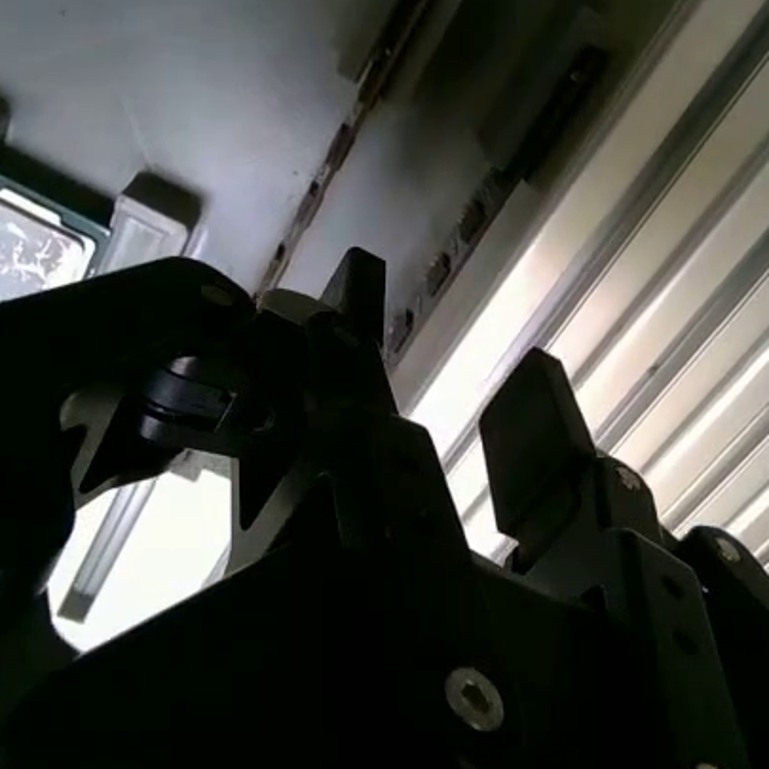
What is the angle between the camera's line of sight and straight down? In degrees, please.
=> 34
